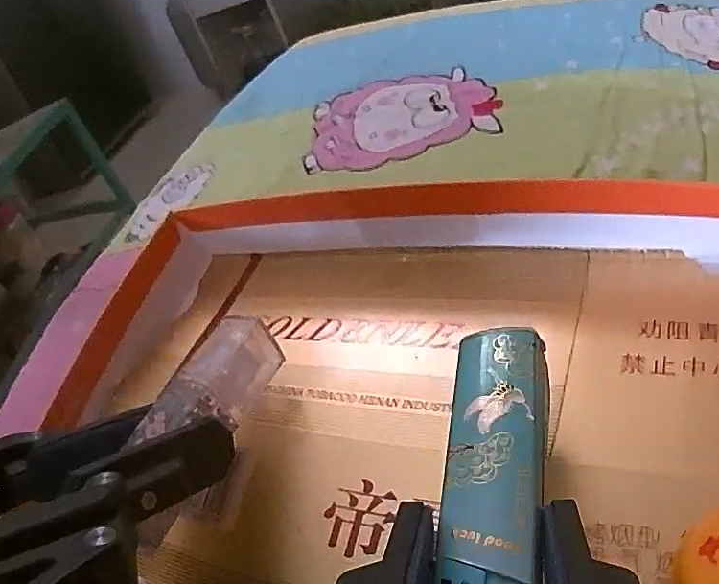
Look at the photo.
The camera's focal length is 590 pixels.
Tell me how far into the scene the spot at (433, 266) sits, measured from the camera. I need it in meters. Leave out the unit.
0.222

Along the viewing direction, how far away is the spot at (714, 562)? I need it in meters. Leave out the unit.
0.105

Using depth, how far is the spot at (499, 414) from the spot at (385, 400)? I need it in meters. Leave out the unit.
0.064

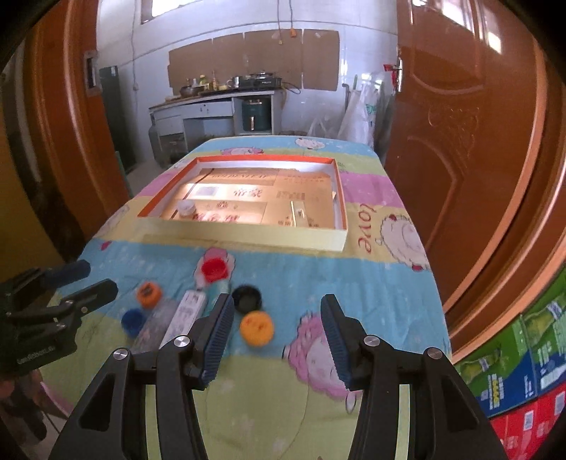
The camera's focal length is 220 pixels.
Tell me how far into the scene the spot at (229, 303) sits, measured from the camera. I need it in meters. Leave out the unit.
0.110

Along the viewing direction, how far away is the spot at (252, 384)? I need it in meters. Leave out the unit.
0.152

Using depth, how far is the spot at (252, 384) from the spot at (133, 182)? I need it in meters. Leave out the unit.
2.570

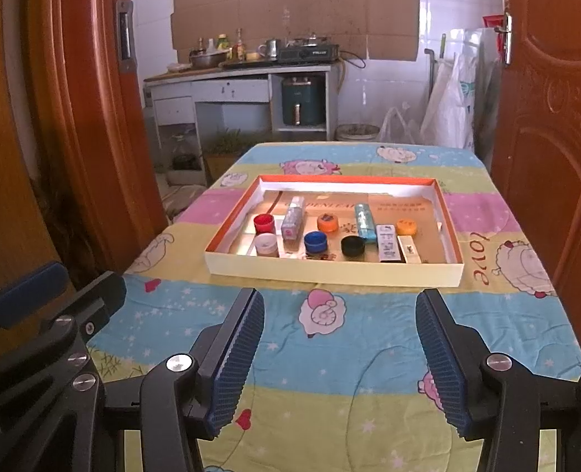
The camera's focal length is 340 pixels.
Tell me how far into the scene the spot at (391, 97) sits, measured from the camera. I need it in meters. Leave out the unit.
2.069

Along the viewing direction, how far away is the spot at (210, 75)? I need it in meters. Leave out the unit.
1.782

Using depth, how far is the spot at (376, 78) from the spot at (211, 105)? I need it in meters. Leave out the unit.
1.096

